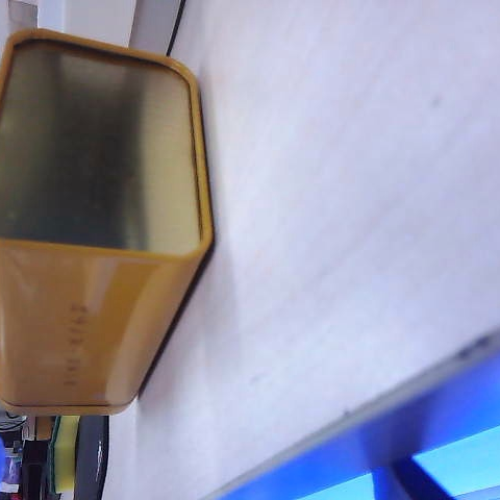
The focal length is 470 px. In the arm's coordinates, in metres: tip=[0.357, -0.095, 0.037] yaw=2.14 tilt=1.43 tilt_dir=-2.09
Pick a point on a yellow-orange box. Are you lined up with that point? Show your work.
Yellow-orange box: at (88, 218)
Where the gripper would land if lowered straight down: (237, 436)
Error right in the picture: about -0.006 m
Error up in the picture: about 0.049 m
Picture right, in the arm's axes = (cos(yaw), sin(yaw)) = (cos(2.14), sin(2.14)) = (-0.539, 0.842)
Picture up, in the arm's axes = (-sin(yaw), cos(yaw)) = (-0.842, -0.539)
Move = error right * picture right + error up * picture up = -0.006 * (-0.539, 0.842) + 0.049 * (-0.842, -0.539) = (-0.038, -0.031) m
New position = tip + move = (0.357, -0.095) + (-0.038, -0.031) = (0.319, -0.126) m
Length of the move = sqrt((-0.038)^2 + (-0.031)^2) = 0.049 m
Lined up (within 0.02 m)? 0.049 >= 0.02, so no
